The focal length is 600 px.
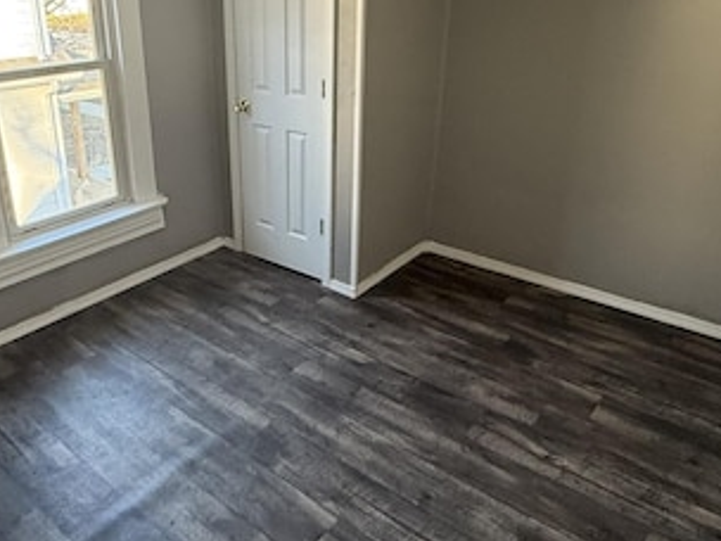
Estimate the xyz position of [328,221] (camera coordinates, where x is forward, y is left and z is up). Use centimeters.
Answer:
(309, 19, 27)

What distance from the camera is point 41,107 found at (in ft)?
8.12

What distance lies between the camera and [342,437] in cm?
225

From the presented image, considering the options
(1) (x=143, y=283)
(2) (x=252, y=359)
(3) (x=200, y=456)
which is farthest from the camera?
(1) (x=143, y=283)

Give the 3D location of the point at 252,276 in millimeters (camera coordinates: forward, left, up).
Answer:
(3280, 627, -15)

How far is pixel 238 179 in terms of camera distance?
132 inches

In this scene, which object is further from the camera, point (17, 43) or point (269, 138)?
point (269, 138)

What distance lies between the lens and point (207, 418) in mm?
2269

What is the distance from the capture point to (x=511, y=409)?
2.47 meters

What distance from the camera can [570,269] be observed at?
10.9ft

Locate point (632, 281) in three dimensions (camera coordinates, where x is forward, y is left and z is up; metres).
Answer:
(3.18, -1.30, -0.02)

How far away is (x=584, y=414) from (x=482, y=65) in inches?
69.4

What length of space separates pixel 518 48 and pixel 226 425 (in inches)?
89.3

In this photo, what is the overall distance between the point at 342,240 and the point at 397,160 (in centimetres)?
53

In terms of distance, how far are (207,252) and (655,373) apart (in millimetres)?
2311

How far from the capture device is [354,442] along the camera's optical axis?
7.33 ft

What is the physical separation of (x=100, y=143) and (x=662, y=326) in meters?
2.86

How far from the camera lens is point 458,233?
361 centimetres

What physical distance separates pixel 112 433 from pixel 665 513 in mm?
1845

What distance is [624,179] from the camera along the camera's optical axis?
3.03 m

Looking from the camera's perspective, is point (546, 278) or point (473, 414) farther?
point (546, 278)

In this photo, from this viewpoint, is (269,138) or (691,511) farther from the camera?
(269,138)

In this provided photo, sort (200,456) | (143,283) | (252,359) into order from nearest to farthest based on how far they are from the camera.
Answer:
(200,456) → (252,359) → (143,283)
